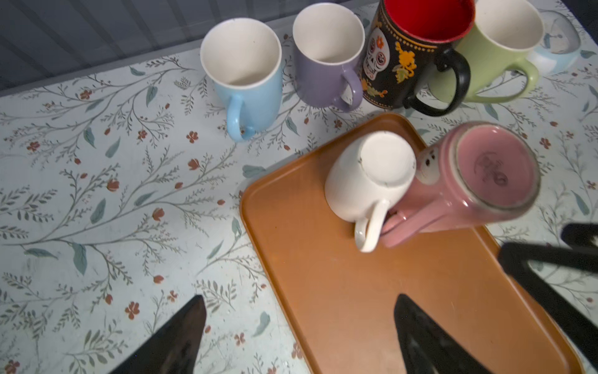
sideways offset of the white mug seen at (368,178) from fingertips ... Right by 63 millimetres
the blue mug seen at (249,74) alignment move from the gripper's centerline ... Left by 61 millimetres; up by 88 millimetres
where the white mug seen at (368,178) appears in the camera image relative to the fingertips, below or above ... Above
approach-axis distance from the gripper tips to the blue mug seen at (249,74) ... 246 millimetres
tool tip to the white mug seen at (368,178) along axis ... 106 millimetres
